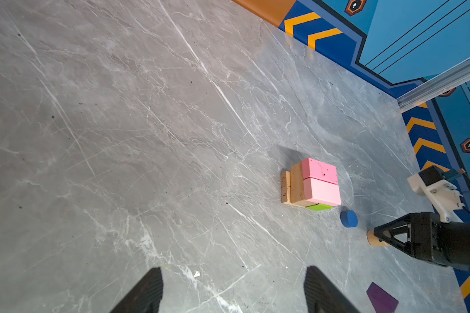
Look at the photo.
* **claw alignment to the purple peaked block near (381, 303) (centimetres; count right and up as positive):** [26, -26]
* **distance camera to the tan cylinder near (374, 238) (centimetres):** 39
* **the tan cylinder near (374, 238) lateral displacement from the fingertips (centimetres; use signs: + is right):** 28
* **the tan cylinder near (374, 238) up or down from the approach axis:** down
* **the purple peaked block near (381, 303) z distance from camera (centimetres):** 34
